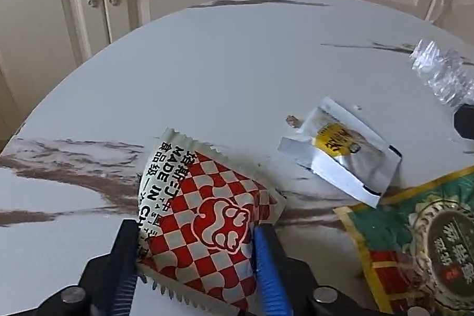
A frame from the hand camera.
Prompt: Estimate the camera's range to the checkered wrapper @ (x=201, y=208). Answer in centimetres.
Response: ~11.8 cm

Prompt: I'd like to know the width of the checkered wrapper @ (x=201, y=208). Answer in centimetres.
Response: ~4.3 cm

